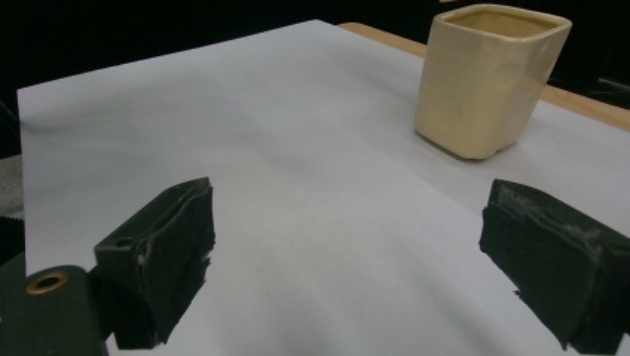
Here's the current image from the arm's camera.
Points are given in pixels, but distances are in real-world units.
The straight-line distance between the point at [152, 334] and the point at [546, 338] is 20cm.
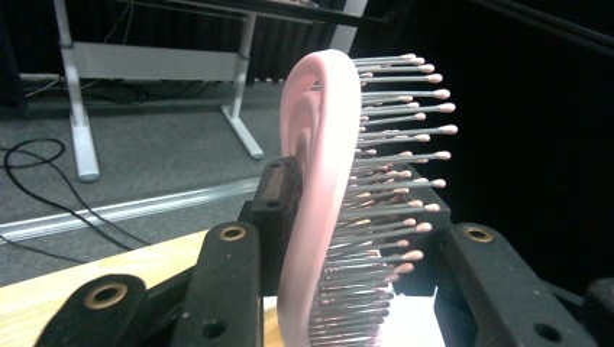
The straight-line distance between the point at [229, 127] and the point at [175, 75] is 39cm.
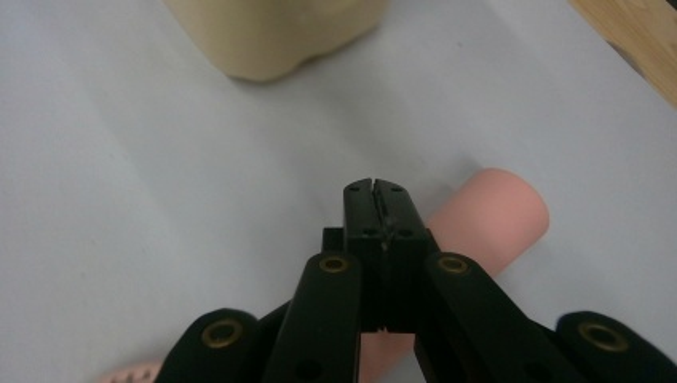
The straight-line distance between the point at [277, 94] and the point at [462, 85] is 8cm.
